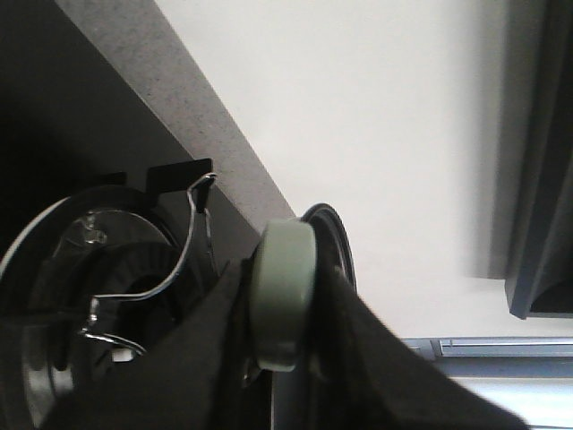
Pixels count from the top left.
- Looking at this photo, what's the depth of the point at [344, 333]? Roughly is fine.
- About 3 inches
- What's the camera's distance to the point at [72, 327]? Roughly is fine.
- About 9 inches
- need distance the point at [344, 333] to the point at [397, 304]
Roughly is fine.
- About 38 inches
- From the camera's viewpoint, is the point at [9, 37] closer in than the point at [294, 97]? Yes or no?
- Yes
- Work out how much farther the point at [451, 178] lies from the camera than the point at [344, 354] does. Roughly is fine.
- About 19 inches
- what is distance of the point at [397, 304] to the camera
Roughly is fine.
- About 39 inches
